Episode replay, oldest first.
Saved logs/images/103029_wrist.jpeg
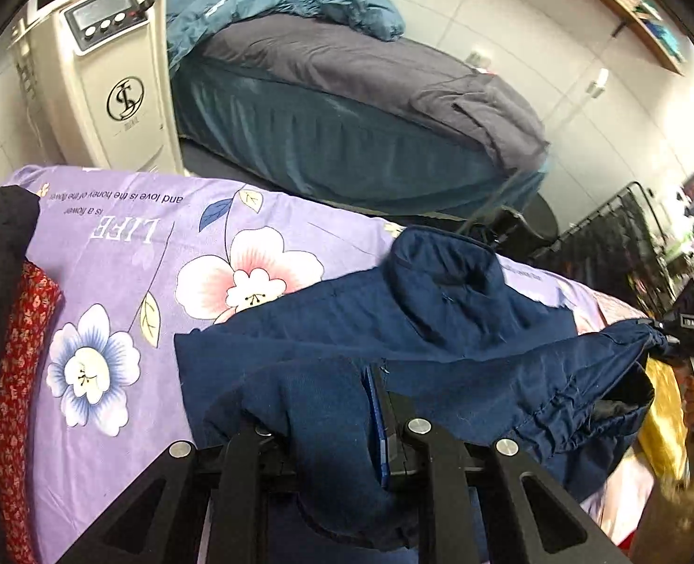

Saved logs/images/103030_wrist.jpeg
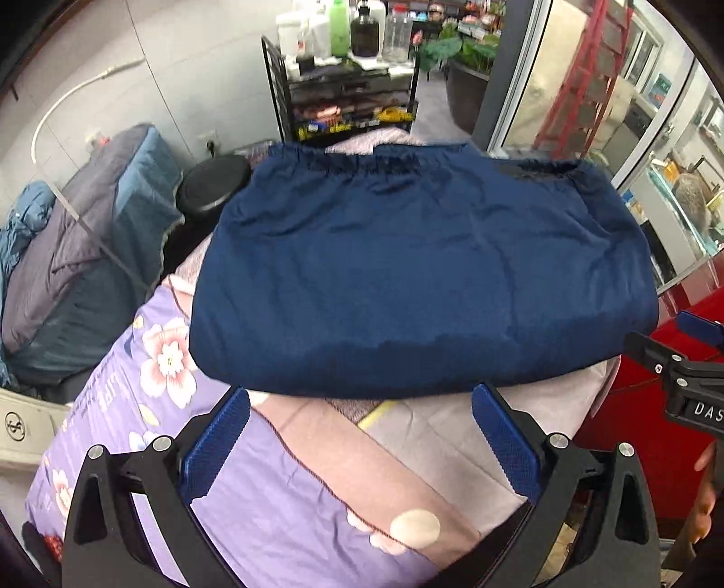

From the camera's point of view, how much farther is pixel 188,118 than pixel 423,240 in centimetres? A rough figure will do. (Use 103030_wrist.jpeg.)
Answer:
64 cm.
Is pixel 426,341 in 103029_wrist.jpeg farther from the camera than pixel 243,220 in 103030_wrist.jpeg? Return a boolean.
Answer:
True
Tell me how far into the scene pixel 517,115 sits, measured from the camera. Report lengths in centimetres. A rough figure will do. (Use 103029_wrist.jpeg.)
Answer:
65 cm.
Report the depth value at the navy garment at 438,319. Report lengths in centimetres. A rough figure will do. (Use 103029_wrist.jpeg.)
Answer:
32 cm.
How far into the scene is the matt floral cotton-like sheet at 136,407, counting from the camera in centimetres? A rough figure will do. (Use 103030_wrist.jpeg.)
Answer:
31 cm.
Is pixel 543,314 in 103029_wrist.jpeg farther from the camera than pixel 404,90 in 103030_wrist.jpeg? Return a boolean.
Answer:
False
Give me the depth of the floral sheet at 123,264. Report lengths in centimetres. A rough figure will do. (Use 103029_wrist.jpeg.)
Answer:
26 cm.
